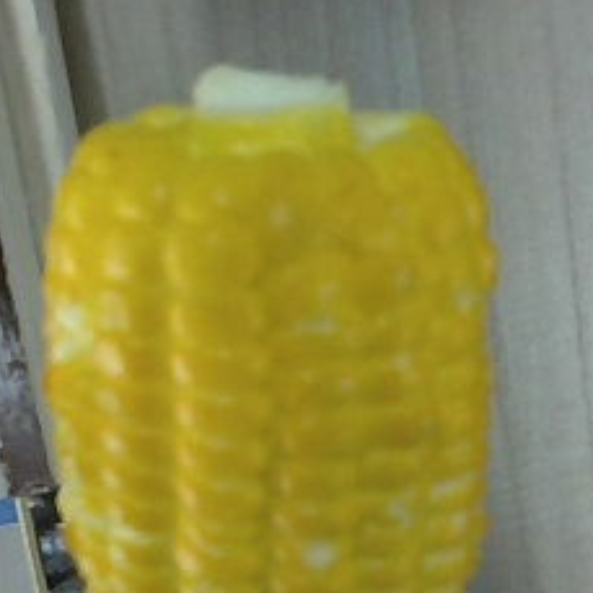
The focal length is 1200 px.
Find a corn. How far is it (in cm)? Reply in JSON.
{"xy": [270, 273], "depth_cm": 10.6}
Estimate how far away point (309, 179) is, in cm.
10.9
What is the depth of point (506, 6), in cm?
27.1
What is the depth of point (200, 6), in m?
0.271
